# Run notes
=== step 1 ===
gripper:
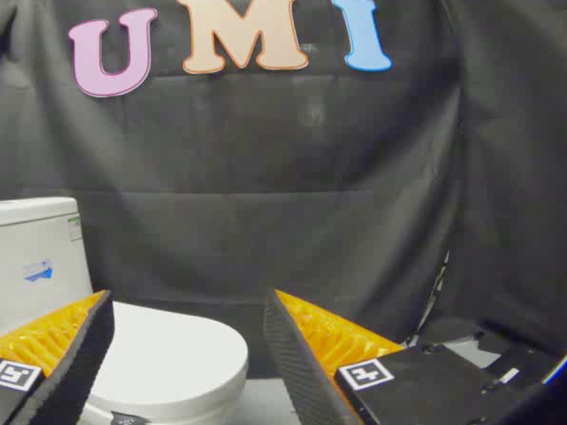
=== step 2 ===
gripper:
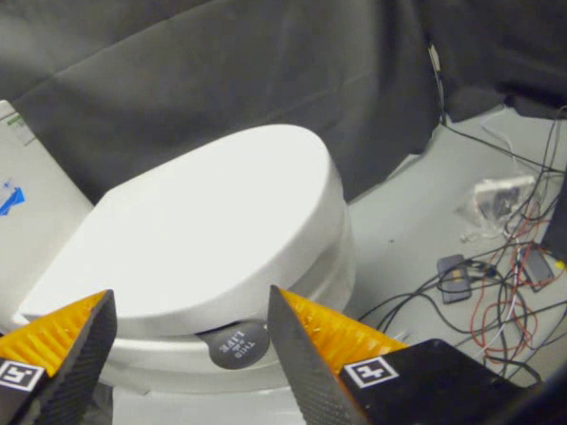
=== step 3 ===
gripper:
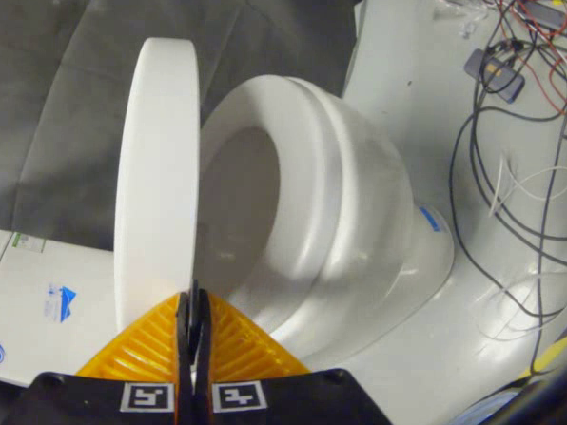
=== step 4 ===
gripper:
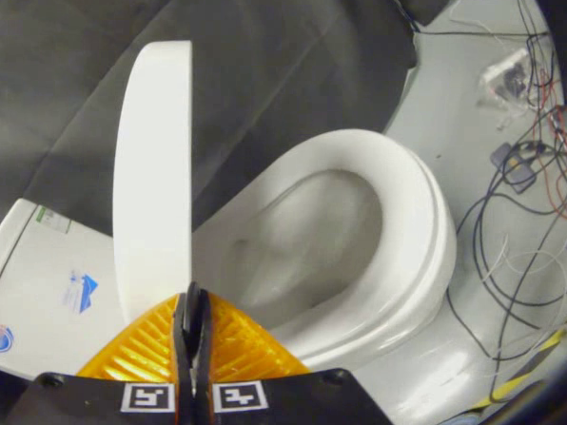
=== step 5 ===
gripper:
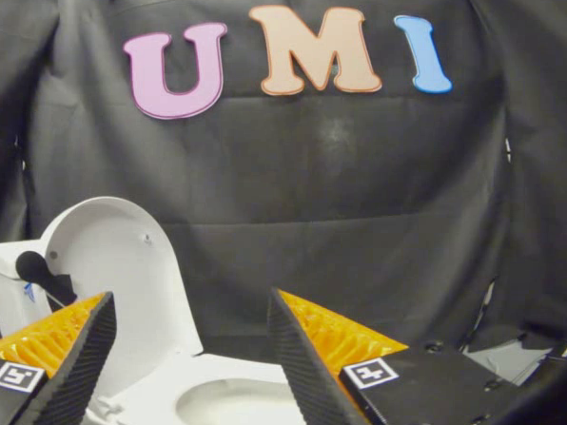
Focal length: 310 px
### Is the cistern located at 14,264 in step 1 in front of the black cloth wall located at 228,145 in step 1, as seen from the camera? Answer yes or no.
Yes

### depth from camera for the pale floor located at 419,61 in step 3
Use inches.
Roughly 23 inches

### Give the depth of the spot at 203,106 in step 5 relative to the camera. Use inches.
Roughly 29 inches

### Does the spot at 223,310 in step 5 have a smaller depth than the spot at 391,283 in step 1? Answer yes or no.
Yes

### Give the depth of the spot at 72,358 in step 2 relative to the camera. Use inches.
Roughly 3 inches

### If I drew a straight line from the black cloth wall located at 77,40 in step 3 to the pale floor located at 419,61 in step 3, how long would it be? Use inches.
Roughly 30 inches

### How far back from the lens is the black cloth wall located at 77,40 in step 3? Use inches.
Roughly 18 inches

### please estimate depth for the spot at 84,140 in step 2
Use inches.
Roughly 24 inches

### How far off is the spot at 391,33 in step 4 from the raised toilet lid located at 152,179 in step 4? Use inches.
Roughly 39 inches

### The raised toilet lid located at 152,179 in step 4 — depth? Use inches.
Roughly 5 inches

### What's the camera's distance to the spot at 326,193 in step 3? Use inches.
Roughly 8 inches

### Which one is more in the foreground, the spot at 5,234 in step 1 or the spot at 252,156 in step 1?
The spot at 5,234 in step 1

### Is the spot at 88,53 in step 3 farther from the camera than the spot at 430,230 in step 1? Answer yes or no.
No

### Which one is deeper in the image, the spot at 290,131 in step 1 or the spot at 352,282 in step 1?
The spot at 352,282 in step 1

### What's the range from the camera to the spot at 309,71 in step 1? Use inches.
Roughly 30 inches

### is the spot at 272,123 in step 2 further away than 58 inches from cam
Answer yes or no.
No

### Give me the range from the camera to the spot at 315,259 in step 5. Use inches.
Roughly 32 inches

